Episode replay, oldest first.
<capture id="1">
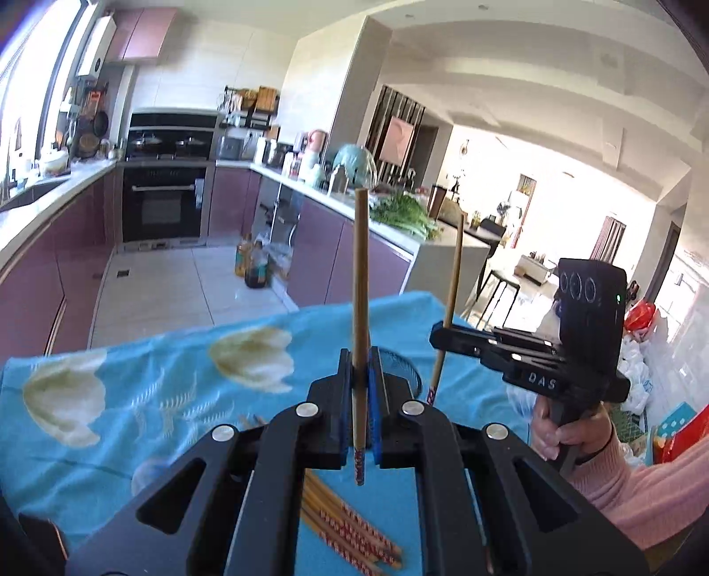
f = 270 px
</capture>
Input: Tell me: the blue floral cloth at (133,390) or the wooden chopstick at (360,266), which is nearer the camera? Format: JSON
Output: {"value": "wooden chopstick"}
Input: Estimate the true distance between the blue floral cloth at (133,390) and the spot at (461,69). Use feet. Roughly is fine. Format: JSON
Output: {"value_ft": 10}
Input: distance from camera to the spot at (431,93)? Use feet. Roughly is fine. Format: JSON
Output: {"value_ft": 10}
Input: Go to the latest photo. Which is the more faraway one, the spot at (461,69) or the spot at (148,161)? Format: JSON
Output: {"value": "spot at (461,69)"}
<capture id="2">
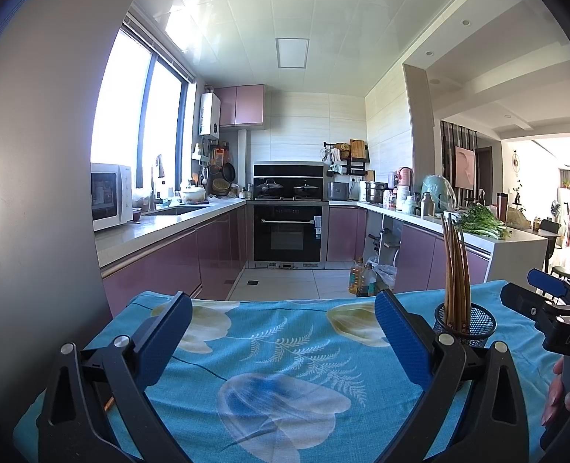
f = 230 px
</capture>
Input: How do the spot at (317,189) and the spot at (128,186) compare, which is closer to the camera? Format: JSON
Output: {"value": "spot at (128,186)"}
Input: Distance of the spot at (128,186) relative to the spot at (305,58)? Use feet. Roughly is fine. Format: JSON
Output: {"value_ft": 7}
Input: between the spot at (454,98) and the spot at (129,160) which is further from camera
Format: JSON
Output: {"value": "spot at (454,98)"}
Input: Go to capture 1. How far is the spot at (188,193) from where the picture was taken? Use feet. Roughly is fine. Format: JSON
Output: {"value_ft": 6}
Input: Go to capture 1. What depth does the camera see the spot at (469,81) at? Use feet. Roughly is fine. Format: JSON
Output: {"value_ft": 6}
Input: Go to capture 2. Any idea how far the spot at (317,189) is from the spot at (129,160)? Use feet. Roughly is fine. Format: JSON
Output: {"value_ft": 6}
